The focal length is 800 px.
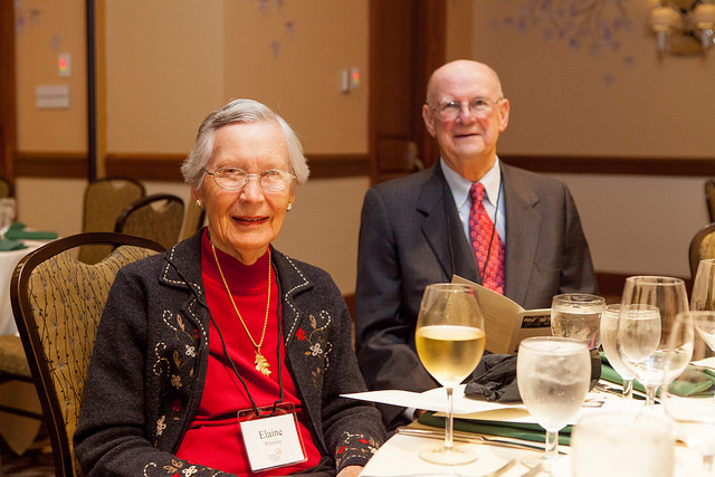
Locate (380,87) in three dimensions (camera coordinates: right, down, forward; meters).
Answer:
(0.17, -1.11, 5.88)

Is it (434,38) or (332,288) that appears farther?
(434,38)

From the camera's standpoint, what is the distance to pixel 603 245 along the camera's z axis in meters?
6.80

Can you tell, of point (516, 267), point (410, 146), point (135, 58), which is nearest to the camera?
point (516, 267)

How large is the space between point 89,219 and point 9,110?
67.1 inches

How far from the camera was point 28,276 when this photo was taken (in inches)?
59.2

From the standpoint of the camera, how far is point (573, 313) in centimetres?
131

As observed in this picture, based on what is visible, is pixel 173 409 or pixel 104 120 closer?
pixel 173 409

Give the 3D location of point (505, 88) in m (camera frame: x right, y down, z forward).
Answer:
(1.32, -1.33, 7.11)

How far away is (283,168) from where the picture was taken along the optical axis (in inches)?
62.0

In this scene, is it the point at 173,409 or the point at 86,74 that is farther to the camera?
the point at 86,74

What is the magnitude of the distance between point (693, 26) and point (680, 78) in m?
0.41

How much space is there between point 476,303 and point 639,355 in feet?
0.80

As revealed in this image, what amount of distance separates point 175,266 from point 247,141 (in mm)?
276

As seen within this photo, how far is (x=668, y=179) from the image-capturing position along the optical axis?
6488 mm

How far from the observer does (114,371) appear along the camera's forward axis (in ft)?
4.60

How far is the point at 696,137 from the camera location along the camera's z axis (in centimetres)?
634

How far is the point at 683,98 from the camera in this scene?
6344 millimetres

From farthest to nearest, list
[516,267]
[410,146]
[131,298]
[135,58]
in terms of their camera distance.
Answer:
[410,146] → [135,58] → [516,267] → [131,298]

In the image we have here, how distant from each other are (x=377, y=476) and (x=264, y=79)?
376 cm

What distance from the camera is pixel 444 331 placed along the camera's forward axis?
3.55ft

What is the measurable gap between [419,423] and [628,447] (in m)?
0.58

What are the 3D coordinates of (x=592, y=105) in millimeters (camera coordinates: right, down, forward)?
(1981, -1120, 6723)
